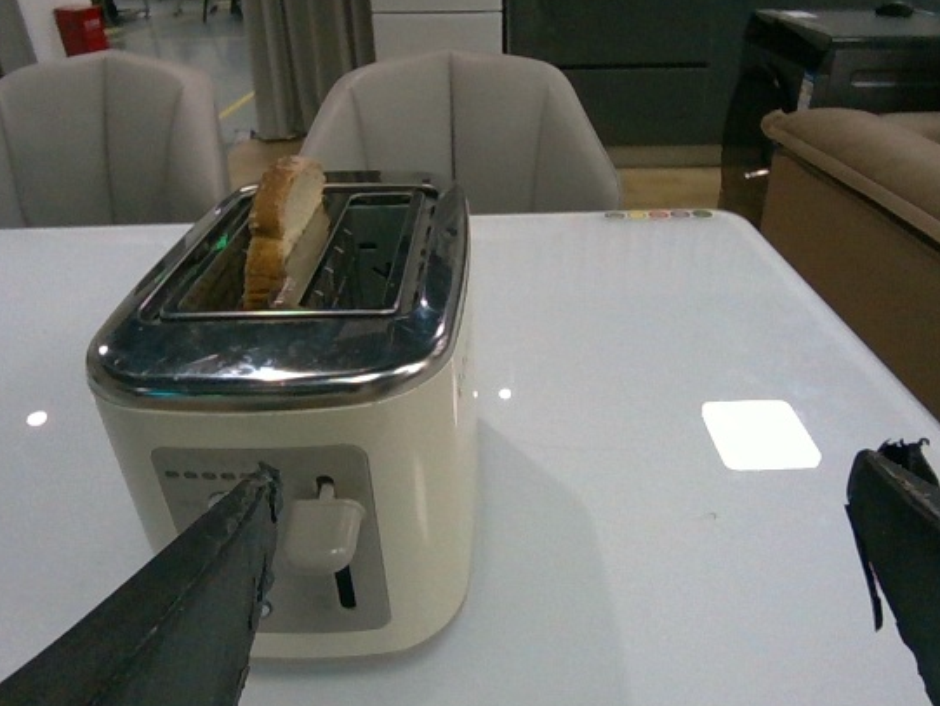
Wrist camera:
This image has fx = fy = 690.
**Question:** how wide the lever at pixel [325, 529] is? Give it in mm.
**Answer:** Looks like 27 mm.

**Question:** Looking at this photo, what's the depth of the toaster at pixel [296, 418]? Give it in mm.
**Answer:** That's 253 mm.

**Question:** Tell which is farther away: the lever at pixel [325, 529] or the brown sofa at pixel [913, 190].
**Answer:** The brown sofa is further.

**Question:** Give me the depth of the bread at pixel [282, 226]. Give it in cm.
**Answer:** About 32.8 cm from the camera.

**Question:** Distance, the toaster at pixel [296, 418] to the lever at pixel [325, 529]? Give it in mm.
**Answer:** About 42 mm apart.

